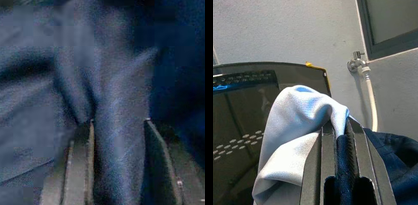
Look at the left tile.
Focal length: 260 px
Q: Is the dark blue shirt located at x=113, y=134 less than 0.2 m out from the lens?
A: Yes
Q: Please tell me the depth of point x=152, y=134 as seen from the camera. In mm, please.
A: Depth: 90 mm.
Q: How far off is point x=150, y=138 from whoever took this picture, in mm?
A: Roughly 92 mm.
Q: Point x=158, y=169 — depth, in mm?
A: Point x=158, y=169 sits about 83 mm away.
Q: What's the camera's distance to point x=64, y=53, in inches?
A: I'd say 4.4 in.
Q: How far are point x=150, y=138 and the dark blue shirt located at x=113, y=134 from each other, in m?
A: Somewhere around 0.013 m.
